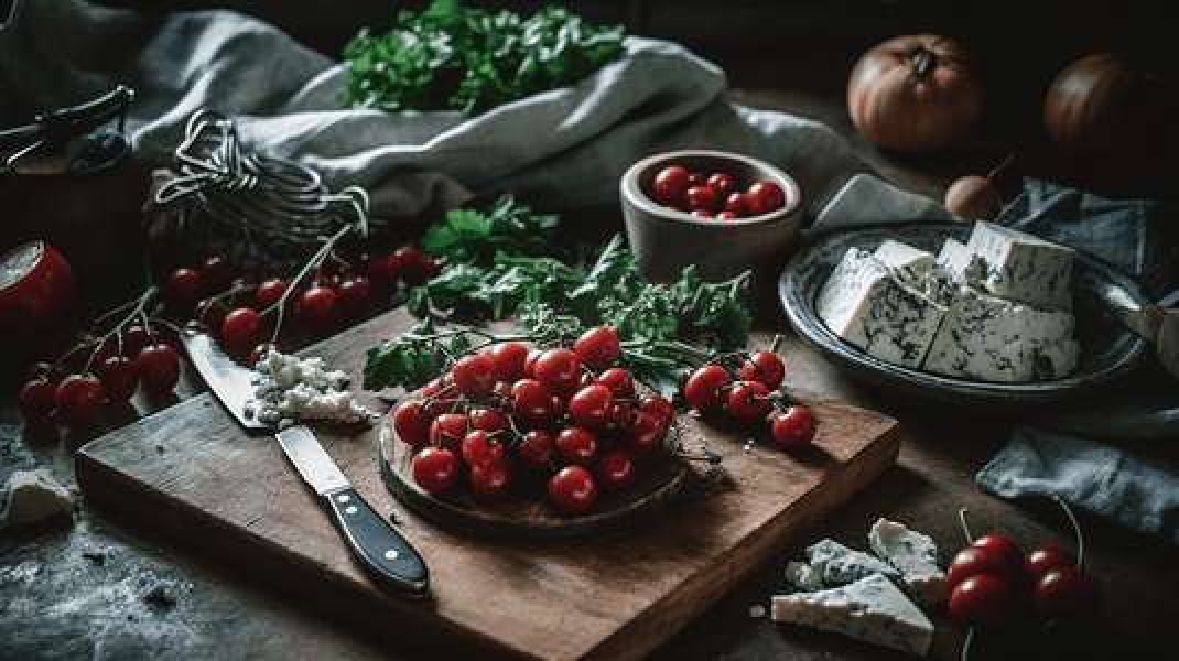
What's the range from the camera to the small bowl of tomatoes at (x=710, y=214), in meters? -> Roughly 1.107 meters.
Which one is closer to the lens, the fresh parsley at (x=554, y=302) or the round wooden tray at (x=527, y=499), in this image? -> The round wooden tray, by the look of it.
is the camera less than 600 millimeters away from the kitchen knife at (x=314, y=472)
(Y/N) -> N.
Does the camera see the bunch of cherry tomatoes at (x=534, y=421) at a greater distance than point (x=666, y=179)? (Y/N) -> N.
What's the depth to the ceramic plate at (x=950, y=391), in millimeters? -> Approximately 950 millimeters.
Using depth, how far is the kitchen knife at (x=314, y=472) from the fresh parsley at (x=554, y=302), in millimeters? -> Approximately 231 millimeters.
